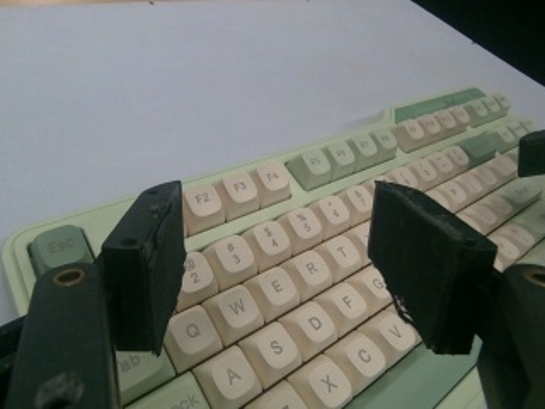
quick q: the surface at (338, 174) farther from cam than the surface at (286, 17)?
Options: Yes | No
No
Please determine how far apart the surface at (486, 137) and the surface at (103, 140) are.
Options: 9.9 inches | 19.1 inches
9.9 inches
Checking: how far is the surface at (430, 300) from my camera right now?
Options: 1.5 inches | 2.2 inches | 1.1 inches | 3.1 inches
3.1 inches
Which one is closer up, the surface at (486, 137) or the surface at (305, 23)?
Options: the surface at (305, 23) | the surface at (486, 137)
the surface at (486, 137)
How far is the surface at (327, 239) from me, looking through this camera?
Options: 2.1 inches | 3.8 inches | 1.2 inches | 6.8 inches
6.8 inches
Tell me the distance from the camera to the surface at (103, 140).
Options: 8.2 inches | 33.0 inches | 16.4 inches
8.2 inches
